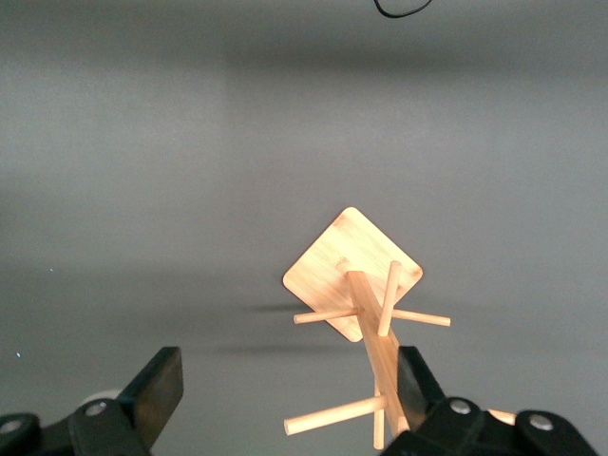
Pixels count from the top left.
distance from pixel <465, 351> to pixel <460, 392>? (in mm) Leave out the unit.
73
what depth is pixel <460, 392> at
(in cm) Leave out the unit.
61.1
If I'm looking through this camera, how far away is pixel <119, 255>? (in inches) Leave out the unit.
22.4
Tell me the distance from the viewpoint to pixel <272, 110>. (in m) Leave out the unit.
0.540
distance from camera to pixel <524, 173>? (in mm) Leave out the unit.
558
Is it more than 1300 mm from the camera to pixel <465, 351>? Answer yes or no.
no
